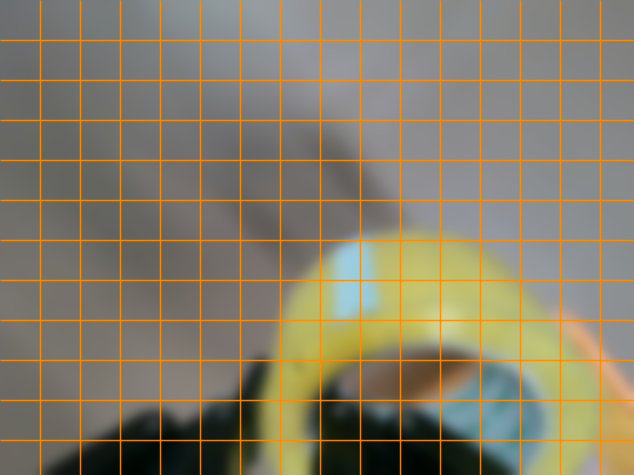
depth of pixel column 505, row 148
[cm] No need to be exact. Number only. 34
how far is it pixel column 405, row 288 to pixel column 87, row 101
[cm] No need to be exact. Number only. 40
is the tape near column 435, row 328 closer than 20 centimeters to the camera yes
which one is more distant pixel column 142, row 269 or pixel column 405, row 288 pixel column 142, row 269
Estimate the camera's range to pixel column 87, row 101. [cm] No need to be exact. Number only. 38
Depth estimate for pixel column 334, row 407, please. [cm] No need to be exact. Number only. 12
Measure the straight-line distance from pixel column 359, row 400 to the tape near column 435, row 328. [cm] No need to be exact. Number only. 5
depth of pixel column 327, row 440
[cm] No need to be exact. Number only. 10
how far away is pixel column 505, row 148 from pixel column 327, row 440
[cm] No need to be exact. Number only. 32
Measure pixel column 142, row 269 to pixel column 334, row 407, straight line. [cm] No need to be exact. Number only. 34
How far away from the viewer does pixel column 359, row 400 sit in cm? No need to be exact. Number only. 14
